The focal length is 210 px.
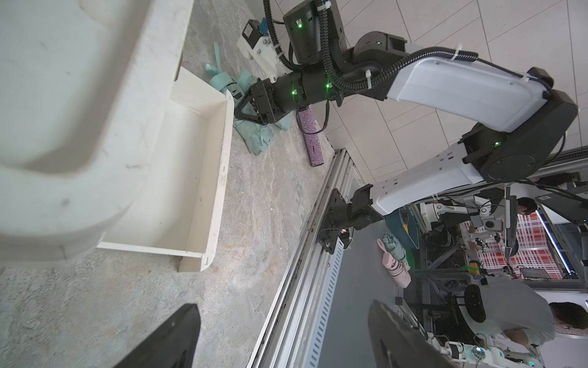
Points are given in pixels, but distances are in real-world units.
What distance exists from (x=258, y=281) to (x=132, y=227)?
0.743 ft

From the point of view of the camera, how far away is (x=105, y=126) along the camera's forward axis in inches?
2.73

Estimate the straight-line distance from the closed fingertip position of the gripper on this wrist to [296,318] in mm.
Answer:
395

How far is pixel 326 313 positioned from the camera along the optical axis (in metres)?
0.50

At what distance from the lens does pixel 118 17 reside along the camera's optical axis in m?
0.09

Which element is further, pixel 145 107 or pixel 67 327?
pixel 67 327

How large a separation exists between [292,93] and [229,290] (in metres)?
0.34

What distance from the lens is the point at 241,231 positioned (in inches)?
15.36

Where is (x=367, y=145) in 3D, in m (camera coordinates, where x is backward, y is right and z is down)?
(-0.776, 0.309, -0.167)

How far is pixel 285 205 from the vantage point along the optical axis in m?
0.49

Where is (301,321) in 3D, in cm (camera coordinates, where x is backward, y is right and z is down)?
(-44.4, 3.5, 25.9)

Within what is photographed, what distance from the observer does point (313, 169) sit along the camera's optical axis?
61.6 cm

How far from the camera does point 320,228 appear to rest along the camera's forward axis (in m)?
0.56

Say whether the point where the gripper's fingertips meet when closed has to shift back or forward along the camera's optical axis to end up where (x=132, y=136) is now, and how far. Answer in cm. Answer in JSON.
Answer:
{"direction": "back", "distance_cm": 2.1}

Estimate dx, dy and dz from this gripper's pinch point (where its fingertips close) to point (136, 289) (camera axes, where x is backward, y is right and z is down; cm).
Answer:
(-16.5, -18.9, 6.3)

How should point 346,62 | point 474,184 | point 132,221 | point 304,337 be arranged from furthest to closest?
point 304,337 > point 474,184 > point 346,62 > point 132,221

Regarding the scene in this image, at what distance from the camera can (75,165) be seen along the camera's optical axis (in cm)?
6.2

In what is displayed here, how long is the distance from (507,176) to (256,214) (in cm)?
42.3

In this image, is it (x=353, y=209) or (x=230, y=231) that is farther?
(x=353, y=209)

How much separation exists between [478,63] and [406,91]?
0.09m

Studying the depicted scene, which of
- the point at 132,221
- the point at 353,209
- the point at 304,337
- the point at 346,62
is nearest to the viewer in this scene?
the point at 132,221

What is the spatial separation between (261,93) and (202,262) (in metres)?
0.29

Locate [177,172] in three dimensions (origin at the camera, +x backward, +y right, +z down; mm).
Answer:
(-325, -171, -31)

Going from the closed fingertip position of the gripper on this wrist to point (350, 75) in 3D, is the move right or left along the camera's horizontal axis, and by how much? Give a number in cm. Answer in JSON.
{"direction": "right", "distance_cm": 9.8}

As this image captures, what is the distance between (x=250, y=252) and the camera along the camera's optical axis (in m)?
0.40

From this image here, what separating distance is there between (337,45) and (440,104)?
173 mm

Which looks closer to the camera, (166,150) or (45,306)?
(45,306)
